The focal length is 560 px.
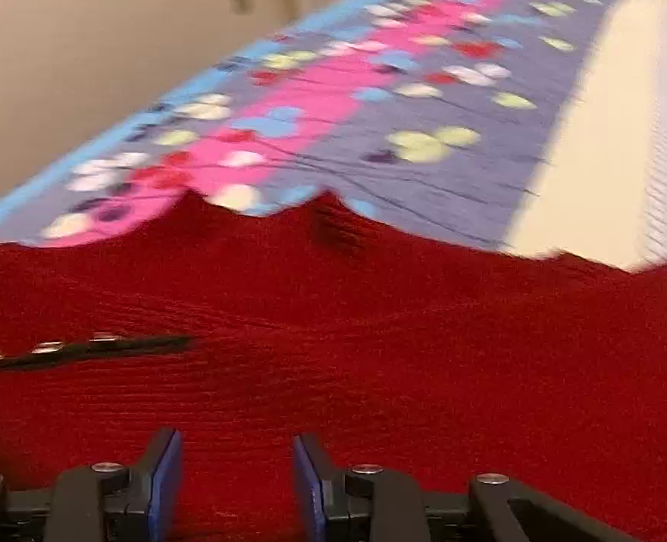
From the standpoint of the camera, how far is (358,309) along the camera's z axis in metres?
0.305

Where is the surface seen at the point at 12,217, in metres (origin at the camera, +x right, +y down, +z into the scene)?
(-0.297, -0.054, 0.471)

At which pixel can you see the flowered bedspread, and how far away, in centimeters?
[396,104], 57.6 centimeters

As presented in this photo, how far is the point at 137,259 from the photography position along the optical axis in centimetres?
35.7

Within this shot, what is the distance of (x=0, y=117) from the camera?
1231mm

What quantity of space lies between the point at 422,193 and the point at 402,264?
4.67 inches

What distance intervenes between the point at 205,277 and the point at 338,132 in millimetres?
249

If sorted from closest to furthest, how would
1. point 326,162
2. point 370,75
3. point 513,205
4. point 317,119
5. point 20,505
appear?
point 20,505
point 513,205
point 326,162
point 317,119
point 370,75

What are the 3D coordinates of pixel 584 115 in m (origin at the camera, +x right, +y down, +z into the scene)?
(0.258, -0.158, 0.524)

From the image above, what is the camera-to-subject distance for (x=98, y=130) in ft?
4.969

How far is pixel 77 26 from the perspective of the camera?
1360 mm

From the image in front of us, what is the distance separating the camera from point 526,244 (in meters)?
0.364

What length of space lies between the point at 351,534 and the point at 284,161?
430 mm

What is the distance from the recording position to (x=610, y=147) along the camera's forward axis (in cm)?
46.8

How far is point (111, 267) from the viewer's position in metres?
0.351

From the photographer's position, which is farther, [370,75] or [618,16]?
[618,16]

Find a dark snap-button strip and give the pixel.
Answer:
(92, 348)

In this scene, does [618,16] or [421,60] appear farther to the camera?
[618,16]

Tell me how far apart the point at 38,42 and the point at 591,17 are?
4.243 ft

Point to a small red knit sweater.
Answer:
(396, 354)
